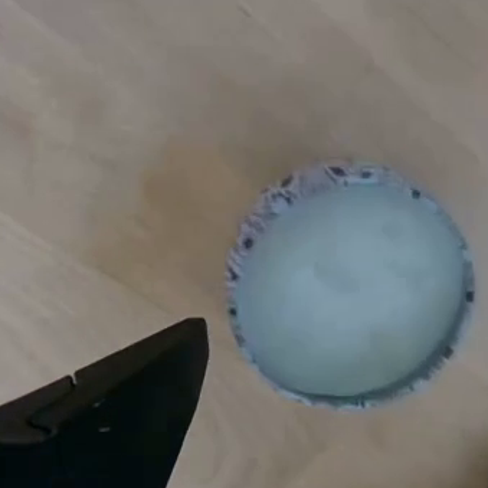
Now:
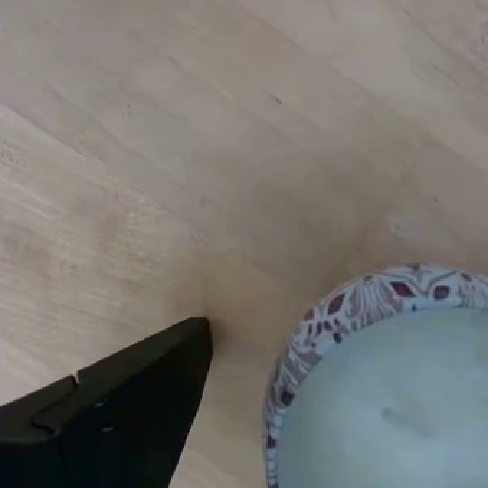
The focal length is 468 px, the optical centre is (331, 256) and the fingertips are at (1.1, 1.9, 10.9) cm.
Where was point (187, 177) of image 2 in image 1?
[163, 72]
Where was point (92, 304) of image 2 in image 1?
[74, 178]
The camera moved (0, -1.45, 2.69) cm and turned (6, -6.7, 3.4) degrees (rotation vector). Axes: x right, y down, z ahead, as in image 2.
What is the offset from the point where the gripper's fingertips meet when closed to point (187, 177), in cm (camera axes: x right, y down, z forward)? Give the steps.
Match in image 1: (163, 72)
Lens distortion: small
With the camera's turn undone = (163, 72) rotated by (-6, 6.7, -3.4) degrees = (219, 140)
Shift in y = 140 - 177 = -37 px
Pixels from centre = 140 - 256 = -116 px
Depth = (focal length × move down - pixels from centre × move ahead) / shift = (468 × (-1.45) - (-116) × 2.69) / (-37) = (-678.6 - (-312.04)) / (-37) = -366.56 / (-37) = 9.9 cm
Right of the camera = (x - centre x) × depth / focal length = (187 - 331) × 9.9 / 468 = -3.0 cm
Down from the camera = (y - centre y) × depth / focal length = (177 - 256) × 9.9 / 468 = -1.7 cm
Offset = (right, down, depth) - fingertips = (-3.0, -1.7, 9.9) - (1.1, 1.9, 10.9) = (-4.1, -3.6, -1.0) cm
Between the fingers? no
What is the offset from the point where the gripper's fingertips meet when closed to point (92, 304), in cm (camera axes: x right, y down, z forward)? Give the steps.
Match in image 1: (74, 178)
Lens distortion: small
With the camera's turn undone = (74, 178) rotated by (-6, 6.7, -3.4) degrees = (141, 243)
Shift in y = 243 - 304 = -61 px
Pixels from centre = 243 - 256 = -13 px
Depth = (focal length × move down - pixels from centre × move ahead) / shift = (468 × (-1.45) - (-13) × 2.69) / (-61) = (-678.6 - (-34.97)) / (-61) = -643.63 / (-61) = 10.6 cm
Right of the camera = (x - centre x) × depth / focal length = (92 - 331) × 10.6 / 468 = -5.4 cm
Down from the camera = (y - centre y) × depth / focal length = (304 - 256) × 10.6 / 468 = 1.1 cm
Offset = (right, down, depth) - fingertips = (-5.4, 1.1, 10.6) - (1.1, 1.9, 10.9) = (-6.5, -0.8, -0.3) cm
Between the fingers? no
